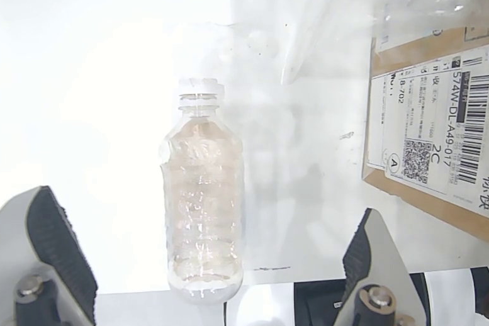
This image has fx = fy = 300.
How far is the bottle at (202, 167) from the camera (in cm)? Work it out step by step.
Real size ≈ 17.9 cm
Endpoints: (202, 78), (202, 303)
Size in pixels = 303 − 78 = 225 px
Distance from the camera = focal length × real size / size in pixels = 300 × 17.9 / 225 = 23.9 cm
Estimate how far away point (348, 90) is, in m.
0.26
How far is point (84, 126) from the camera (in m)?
0.27
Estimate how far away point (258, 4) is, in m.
0.24
